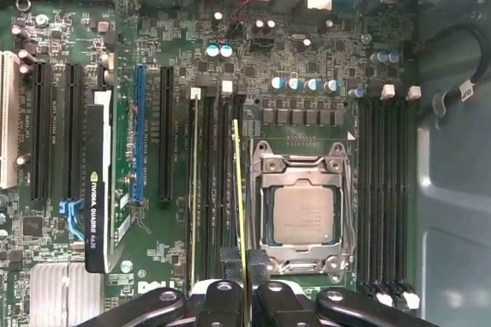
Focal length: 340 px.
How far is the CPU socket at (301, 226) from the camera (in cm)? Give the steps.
True size ≈ 8.3 cm
Endpoints: (300, 273), (303, 156)
Apparent size = √((303 - 300)² + (273 - 156)²) = 117 px
Distance from the camera = focal length × true size / apparent size = 340 × 8.3 / 117 = 24.1 cm
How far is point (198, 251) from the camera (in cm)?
23.3
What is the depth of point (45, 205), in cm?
22.4
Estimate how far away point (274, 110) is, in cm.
24.0
